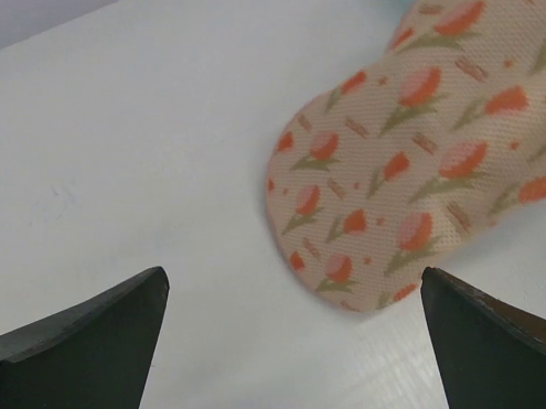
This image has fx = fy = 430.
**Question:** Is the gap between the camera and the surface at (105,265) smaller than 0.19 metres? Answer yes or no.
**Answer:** No

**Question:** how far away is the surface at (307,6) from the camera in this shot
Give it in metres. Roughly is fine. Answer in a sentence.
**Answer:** The surface at (307,6) appears at a camera distance of 0.52 metres.

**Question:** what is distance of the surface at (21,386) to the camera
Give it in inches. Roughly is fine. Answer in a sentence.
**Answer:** The surface at (21,386) sits 3 inches from the camera.

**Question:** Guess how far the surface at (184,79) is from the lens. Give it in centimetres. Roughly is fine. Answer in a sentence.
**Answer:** Seen from the camera, the surface at (184,79) lies at a depth of 49 centimetres.

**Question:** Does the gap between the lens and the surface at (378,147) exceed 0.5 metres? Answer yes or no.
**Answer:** No

